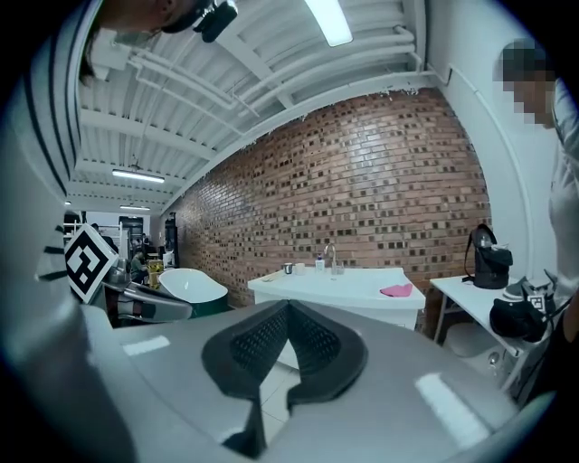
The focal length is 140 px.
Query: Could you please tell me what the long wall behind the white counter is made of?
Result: Brick
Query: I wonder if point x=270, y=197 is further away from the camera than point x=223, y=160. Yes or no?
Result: no
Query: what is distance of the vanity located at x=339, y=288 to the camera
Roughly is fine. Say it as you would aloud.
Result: seventy-seven centimetres
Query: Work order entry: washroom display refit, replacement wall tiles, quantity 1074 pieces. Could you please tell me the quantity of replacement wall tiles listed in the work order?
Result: The work order lists 1074 pieces of replacement wall tiles.
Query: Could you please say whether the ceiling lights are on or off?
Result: They are on
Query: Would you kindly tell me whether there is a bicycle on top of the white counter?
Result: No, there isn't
